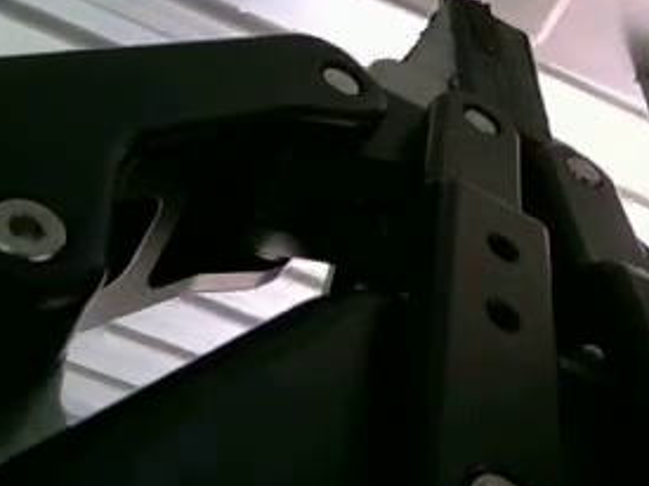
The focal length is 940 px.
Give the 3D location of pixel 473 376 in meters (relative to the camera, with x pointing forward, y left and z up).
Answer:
(0.078, -0.012, -0.011)

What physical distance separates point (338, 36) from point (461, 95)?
0.27m

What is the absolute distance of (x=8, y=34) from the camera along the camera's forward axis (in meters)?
0.40

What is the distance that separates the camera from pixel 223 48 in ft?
0.37

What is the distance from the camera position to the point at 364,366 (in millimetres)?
85

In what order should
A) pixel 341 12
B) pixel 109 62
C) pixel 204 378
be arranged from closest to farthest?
pixel 204 378 < pixel 109 62 < pixel 341 12

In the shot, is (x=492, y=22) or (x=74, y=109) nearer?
(x=74, y=109)

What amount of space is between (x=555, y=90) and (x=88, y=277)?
338 millimetres

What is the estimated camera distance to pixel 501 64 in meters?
0.15

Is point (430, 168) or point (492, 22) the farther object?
point (492, 22)

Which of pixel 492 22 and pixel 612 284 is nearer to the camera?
pixel 612 284

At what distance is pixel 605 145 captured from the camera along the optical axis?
0.40 metres

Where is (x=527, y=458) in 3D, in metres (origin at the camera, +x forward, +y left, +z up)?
(0.073, -0.016, -0.016)

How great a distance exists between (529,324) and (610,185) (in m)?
0.05

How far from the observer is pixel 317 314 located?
3.48 inches

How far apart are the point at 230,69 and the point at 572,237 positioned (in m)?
0.05

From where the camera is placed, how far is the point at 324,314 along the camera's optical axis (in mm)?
89

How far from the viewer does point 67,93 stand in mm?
95

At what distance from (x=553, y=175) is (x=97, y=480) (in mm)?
79

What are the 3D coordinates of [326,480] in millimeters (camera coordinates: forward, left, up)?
(74, 0, -18)

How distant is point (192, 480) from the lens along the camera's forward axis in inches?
2.73

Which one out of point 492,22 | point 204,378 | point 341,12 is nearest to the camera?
point 204,378
